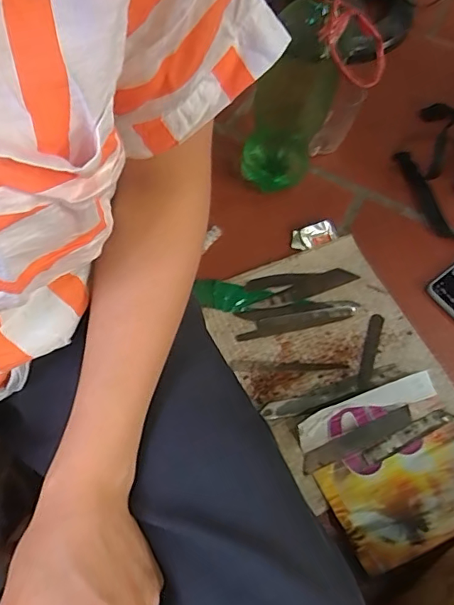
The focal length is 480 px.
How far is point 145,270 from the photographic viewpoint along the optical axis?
0.314 meters

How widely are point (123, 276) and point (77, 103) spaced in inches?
5.53

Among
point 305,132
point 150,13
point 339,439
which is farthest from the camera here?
point 305,132

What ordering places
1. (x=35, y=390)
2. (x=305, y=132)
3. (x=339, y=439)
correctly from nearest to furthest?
1. (x=35, y=390)
2. (x=339, y=439)
3. (x=305, y=132)

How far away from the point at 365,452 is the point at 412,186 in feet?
1.478

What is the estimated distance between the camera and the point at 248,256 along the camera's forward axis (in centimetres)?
71.5

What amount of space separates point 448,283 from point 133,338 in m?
0.562

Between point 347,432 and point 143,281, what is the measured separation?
38.7cm

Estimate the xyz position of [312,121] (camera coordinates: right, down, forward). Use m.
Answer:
(0.124, -0.261, 0.674)

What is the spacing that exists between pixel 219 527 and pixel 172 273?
0.154 meters

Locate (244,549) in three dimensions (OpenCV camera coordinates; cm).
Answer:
(0.9, 13.6, 28.4)

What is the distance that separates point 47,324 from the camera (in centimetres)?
30.8

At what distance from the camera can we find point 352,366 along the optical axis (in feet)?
2.107

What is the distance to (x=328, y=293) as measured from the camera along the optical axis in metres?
0.686

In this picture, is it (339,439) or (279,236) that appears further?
(279,236)

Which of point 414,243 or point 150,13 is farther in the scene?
point 414,243

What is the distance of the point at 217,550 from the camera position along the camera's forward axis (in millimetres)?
288

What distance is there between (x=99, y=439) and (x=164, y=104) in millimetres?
199

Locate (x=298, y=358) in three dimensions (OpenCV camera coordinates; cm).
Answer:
(9.2, 7.0, 64.1)

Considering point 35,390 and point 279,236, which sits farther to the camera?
point 279,236

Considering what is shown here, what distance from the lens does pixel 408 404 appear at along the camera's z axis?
62.0 centimetres

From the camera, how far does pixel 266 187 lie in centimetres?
75.4

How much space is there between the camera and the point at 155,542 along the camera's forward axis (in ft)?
1.007
